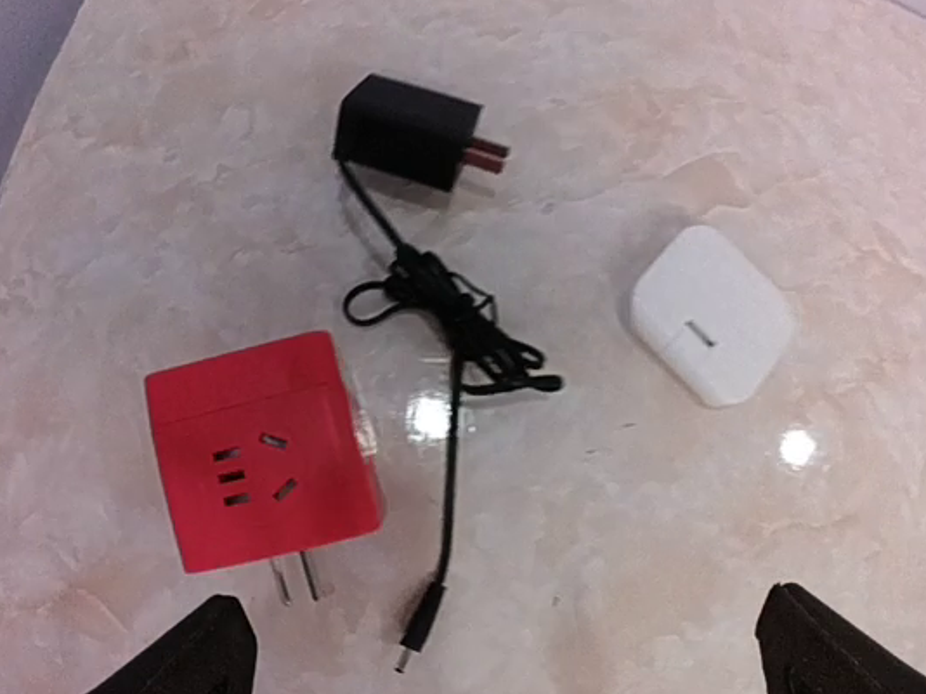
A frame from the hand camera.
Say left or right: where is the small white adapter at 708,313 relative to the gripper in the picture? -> right
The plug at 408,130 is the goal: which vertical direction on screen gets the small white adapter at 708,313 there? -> up
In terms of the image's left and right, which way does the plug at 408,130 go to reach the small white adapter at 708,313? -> right
